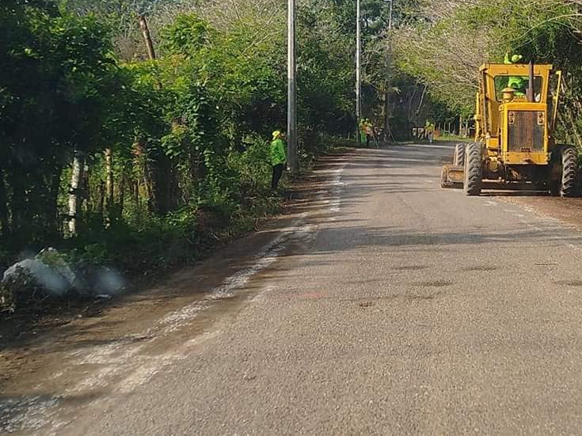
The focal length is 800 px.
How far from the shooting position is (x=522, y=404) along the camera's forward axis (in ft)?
15.0

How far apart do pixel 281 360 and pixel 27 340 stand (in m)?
2.41

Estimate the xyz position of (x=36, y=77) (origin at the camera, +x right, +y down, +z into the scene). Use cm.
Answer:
(-297, -164, 932)

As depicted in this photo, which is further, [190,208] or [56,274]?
[190,208]

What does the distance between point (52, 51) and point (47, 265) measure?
306cm

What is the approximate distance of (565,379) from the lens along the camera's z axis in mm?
4904

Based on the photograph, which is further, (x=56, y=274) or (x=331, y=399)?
(x=56, y=274)

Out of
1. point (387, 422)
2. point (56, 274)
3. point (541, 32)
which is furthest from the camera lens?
point (541, 32)

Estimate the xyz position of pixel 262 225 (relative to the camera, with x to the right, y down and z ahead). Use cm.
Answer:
(-48, 13, 1356)

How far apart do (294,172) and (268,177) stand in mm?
2997

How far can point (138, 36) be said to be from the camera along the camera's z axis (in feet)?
100

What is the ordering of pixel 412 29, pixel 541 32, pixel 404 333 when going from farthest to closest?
pixel 412 29, pixel 541 32, pixel 404 333

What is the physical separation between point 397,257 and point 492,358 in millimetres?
3912

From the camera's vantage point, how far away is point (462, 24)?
25.8 m

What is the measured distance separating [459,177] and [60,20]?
1048cm

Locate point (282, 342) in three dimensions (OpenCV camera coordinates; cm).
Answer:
(-7, 94, 604)

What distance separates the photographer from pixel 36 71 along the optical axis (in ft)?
30.6

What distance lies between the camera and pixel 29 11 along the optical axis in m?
9.69

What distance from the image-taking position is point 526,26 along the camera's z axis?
19463 millimetres

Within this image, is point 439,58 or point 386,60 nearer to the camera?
point 439,58

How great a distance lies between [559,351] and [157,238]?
20.5ft

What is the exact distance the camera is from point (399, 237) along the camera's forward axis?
10785 millimetres

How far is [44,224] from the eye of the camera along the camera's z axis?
9.78 metres
